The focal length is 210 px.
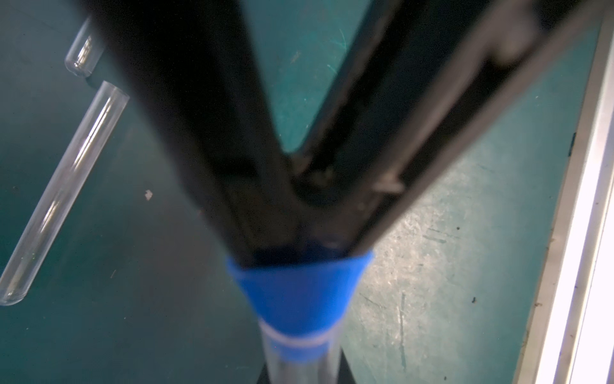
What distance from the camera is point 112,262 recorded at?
0.141 metres

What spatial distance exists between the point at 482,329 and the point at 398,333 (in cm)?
5.2

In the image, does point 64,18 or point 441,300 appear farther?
point 64,18

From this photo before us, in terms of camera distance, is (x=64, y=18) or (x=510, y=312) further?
(x=64, y=18)

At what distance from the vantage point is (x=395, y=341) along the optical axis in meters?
0.133

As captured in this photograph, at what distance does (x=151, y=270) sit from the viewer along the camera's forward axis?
14.0 cm

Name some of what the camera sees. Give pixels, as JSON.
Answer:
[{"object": "clear test tube", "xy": [299, 365]}, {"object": "blue stopper", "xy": [299, 292]}]

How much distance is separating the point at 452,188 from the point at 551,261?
7.4cm

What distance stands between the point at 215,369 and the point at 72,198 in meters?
0.144

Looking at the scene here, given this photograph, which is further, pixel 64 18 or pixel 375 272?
pixel 64 18

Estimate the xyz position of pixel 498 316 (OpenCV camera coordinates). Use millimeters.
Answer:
(122, 62, 134)

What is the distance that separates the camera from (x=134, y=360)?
13.6cm

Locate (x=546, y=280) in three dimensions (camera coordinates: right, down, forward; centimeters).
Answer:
(15.4, 4.1, 13.6)

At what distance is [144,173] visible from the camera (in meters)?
0.146

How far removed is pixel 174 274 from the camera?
0.459 ft

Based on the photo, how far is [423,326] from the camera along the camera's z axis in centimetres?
13.4

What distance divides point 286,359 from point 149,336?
117 millimetres

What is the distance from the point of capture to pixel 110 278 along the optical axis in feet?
0.461
